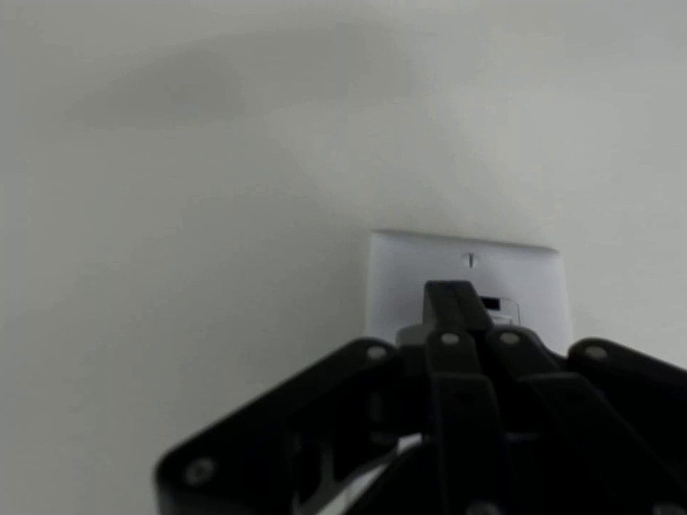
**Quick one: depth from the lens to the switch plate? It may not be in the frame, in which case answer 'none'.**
0.202 meters.

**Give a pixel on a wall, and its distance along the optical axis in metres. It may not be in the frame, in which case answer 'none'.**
x=140, y=286, 0.223 meters

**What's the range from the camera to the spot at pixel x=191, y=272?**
0.221 meters.

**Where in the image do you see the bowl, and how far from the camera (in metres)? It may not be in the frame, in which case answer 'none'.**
none

